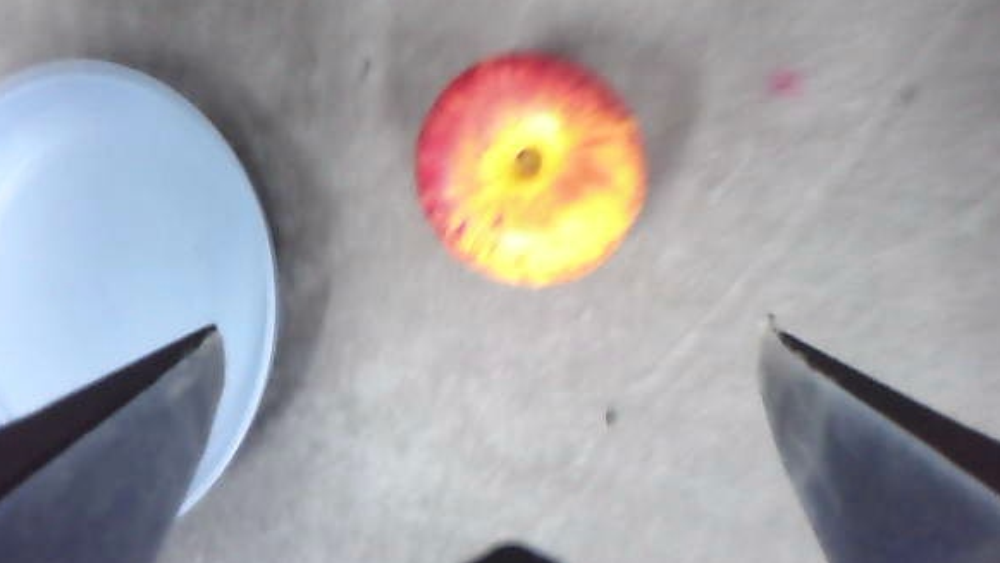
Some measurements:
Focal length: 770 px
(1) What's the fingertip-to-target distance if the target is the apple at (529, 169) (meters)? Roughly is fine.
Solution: 0.11 meters.
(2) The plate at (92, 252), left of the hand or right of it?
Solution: Left.
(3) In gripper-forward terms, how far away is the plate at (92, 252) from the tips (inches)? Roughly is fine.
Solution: 8 inches.
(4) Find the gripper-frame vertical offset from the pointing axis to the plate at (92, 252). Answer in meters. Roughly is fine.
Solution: 0.08 meters down.
